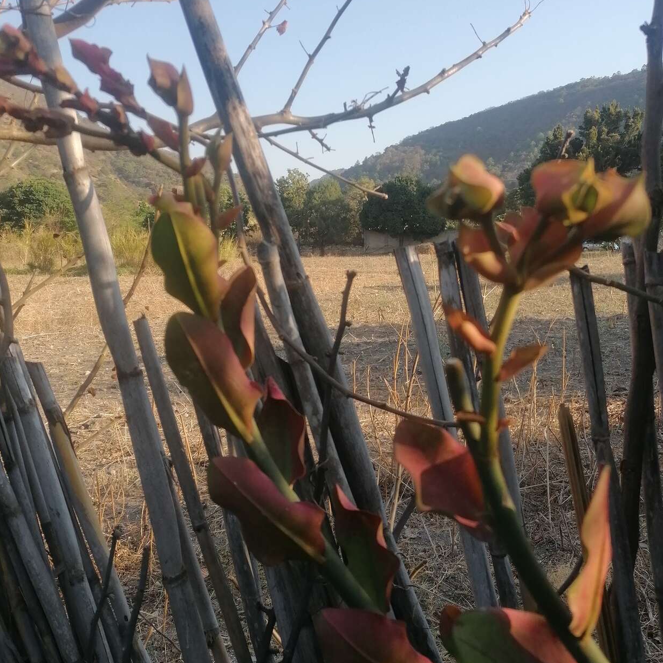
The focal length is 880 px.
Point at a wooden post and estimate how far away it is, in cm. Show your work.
Location: (438, 399)
Opposite edges: (405, 246), (485, 605)
Apparent size = √((485 - 405)² + (605 - 246)²) = 368 px
Actual size ≈ 60.9 cm
Distance from the camera = focal length × actual size / apparent size = 880 × 60.9 / 368 = 145.6 cm
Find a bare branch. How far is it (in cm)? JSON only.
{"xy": [657, 74], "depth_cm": 112.9}
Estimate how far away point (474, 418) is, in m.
0.53
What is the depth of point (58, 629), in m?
1.38
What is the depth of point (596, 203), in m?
0.52
